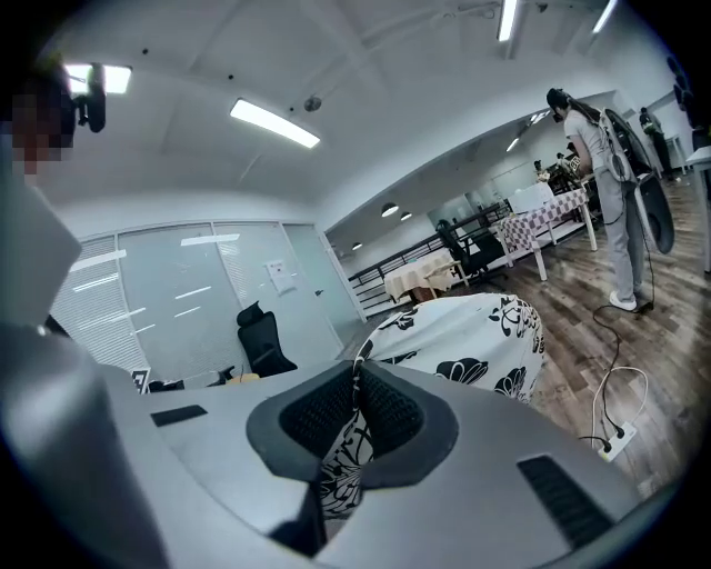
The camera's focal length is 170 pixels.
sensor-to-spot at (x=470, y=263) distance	6 feet.
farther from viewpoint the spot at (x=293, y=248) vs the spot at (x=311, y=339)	The spot at (x=293, y=248).
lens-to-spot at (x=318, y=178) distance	11 feet.
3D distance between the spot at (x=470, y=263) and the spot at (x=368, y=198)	7 feet.
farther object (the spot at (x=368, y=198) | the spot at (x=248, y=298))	The spot at (x=368, y=198).
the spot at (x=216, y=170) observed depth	6 feet.
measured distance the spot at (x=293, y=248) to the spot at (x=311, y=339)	5 feet.
